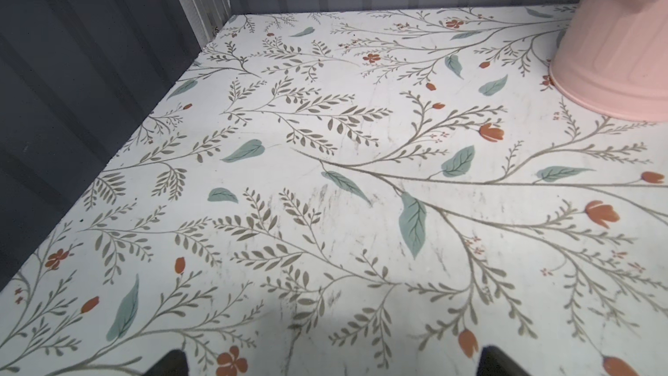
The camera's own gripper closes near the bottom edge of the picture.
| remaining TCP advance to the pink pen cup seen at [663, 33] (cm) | 11.3 |
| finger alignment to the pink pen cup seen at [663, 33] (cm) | right: 17.6; up: 8.8 |
